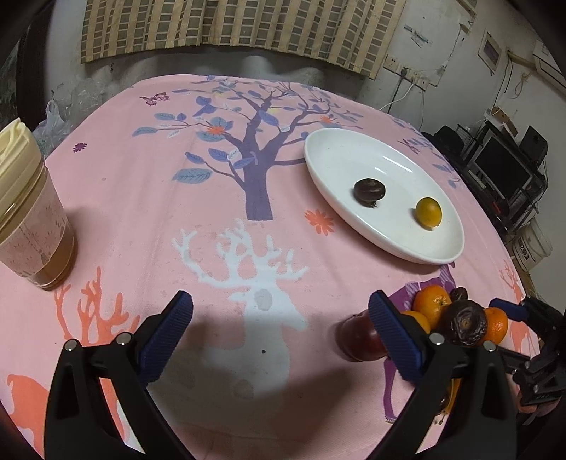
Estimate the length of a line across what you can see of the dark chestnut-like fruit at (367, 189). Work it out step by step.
Physical size ≈ 3.2 cm
Edges: (357, 181), (379, 200)
Apparent size = sqrt((379 - 357)^2 + (200 - 181)^2) = 29 px
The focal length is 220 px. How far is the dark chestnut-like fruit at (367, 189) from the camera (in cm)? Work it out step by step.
Depth = focal length * physical size / apparent size = 220 * 3.2 / 29 = 24.3 cm
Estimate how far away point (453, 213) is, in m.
0.26
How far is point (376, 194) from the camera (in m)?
0.23
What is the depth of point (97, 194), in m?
0.17
